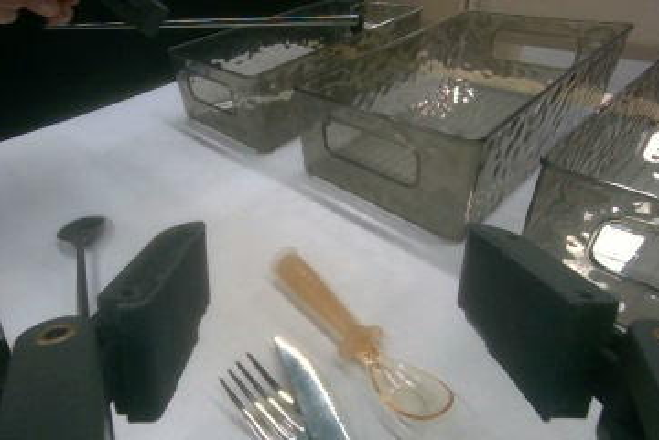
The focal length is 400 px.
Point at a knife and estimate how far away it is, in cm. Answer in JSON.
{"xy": [315, 406], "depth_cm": 18.6}
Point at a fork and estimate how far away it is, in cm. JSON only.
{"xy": [275, 422], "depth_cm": 18.4}
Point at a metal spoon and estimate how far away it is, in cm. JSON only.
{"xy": [81, 228], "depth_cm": 31.7}
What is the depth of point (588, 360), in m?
0.071
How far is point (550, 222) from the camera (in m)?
0.204
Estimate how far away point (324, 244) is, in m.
0.277
